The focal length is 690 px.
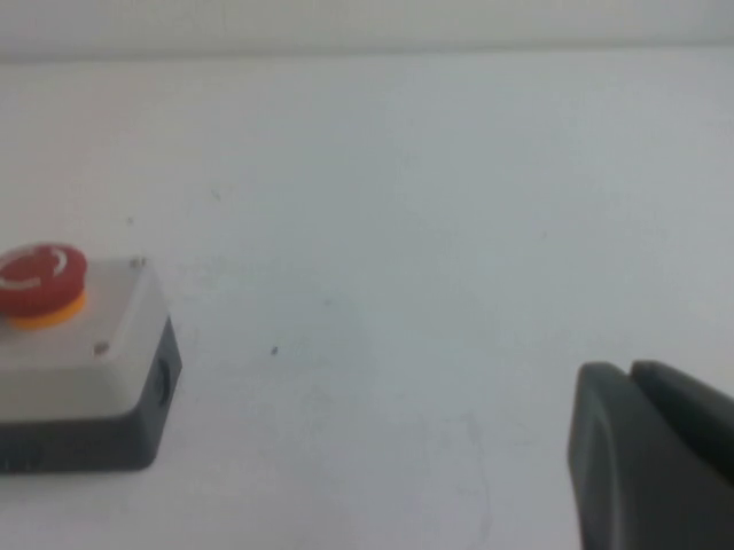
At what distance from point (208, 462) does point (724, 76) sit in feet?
1.89

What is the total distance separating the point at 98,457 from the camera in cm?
28.4

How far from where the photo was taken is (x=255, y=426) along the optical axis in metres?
0.31

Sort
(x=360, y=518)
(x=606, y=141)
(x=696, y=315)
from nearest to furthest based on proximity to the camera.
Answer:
(x=360, y=518)
(x=696, y=315)
(x=606, y=141)

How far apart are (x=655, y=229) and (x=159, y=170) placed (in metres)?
0.35

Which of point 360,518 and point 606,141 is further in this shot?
point 606,141

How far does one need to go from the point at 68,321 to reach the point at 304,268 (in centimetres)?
16.4

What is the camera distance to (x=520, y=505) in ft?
0.88

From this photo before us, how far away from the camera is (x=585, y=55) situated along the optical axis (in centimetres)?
69.2

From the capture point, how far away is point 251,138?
57.0cm

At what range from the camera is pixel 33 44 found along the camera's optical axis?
73.9cm

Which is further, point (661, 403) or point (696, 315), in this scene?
point (696, 315)

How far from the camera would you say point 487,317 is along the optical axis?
0.36m

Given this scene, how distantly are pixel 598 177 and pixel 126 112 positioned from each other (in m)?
0.41

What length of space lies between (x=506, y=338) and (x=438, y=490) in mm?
100

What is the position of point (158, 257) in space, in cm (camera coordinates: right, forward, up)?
(-12.3, 42.8, 1.6)

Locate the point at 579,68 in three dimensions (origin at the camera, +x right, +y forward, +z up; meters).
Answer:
(0.210, 0.661, 0.204)

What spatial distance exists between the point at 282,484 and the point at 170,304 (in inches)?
5.73

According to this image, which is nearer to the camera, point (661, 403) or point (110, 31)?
point (661, 403)

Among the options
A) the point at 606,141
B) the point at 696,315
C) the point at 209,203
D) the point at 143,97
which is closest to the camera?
the point at 696,315

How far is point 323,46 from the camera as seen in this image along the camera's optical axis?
73.7 cm

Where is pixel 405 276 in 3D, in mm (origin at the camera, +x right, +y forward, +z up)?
(27, 397, 4)

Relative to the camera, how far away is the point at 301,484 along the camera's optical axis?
0.28 m
